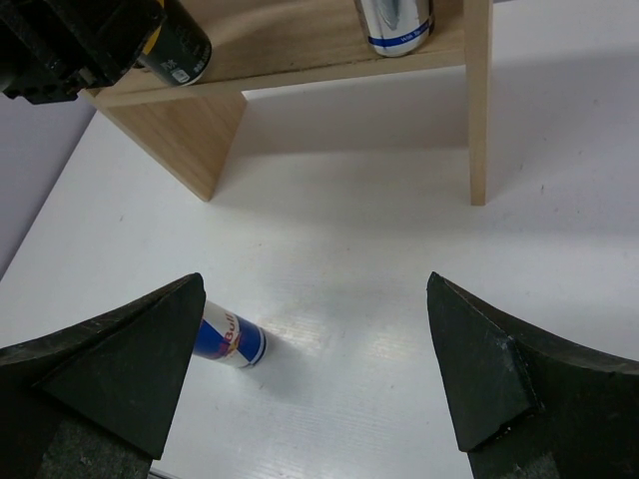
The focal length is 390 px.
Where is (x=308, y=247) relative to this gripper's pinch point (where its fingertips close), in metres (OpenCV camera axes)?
(-0.019, -0.005, 0.344)

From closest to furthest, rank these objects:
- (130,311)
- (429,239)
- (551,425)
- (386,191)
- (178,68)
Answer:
(551,425) < (130,311) < (178,68) < (429,239) < (386,191)

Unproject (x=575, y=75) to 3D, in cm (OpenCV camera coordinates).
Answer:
(30.3, -19.8, 47.3)

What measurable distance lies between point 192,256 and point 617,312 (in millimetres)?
498

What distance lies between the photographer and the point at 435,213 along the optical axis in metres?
0.456

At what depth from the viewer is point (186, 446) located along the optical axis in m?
0.432

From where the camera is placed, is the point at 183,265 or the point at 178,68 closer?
the point at 178,68

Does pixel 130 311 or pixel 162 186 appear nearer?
pixel 130 311

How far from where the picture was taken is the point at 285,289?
1.568 ft

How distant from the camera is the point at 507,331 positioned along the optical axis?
0.089 metres

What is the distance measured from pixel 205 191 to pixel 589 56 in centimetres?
53.7

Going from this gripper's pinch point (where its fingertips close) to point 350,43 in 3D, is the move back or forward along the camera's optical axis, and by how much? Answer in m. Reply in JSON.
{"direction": "forward", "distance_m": 0.160}

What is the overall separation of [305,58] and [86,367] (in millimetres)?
299

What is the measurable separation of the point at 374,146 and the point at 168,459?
1.486ft

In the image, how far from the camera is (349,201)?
503 millimetres

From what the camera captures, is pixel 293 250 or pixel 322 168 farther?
pixel 322 168

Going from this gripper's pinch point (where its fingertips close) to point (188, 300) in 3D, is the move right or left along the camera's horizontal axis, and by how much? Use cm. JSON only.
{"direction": "left", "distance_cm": 4.3}

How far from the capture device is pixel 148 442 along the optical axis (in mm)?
106

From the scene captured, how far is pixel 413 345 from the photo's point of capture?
0.399 metres

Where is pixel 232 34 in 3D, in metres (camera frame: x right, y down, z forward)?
(-0.092, -0.195, 0.374)

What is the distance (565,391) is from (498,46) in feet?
1.926

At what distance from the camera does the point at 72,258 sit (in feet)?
2.089

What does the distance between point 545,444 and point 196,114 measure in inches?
22.42

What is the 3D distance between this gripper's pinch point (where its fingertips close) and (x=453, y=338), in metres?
0.055

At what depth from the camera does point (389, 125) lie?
0.535 metres

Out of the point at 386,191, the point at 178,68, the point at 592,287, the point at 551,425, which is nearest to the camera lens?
the point at 551,425

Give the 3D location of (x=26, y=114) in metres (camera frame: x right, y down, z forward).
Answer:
(-0.550, -0.225, 0.707)
